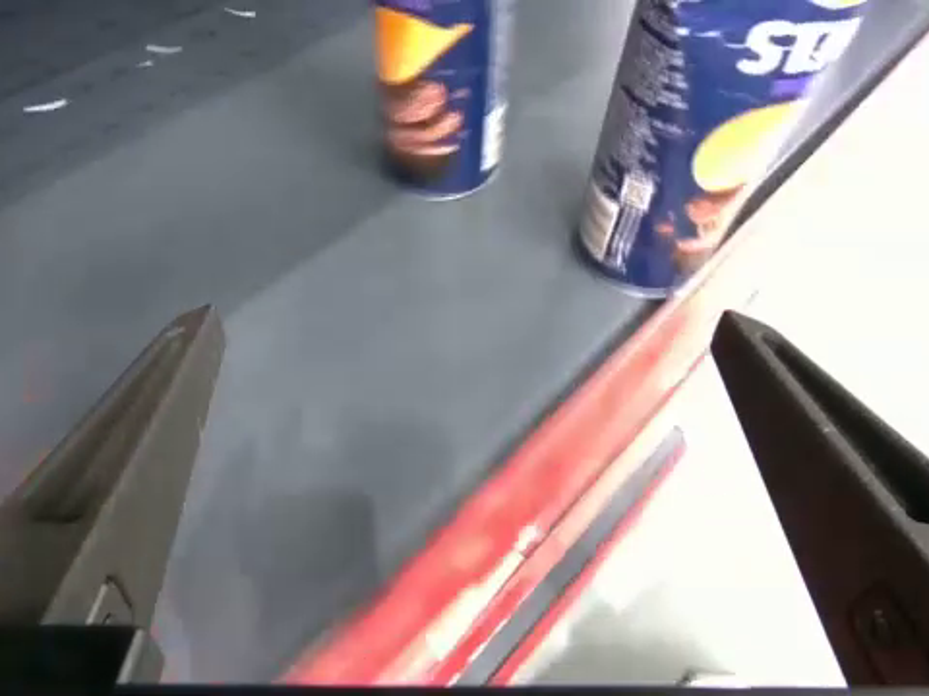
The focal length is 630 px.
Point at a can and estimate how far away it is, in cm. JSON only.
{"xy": [440, 37], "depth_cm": 27.7}
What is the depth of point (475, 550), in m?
0.251
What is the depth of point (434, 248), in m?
0.325
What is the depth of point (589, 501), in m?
0.282
